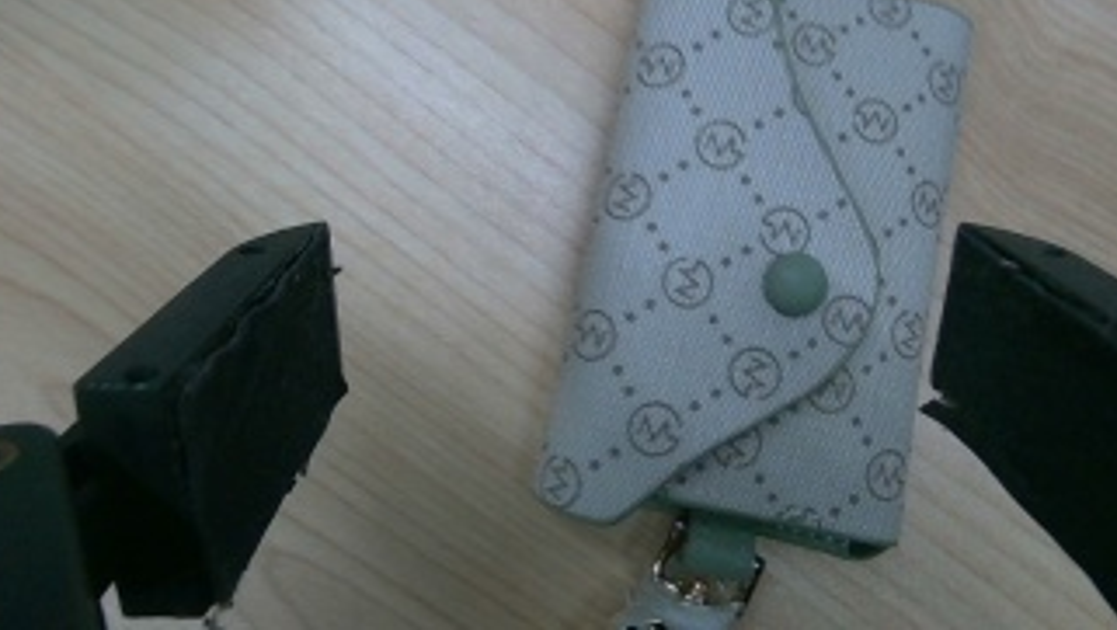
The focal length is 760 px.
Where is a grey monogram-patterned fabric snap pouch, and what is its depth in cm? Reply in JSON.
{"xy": [735, 395], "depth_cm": 12.0}
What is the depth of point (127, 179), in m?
0.143
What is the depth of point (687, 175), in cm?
12.7
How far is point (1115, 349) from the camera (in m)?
0.068
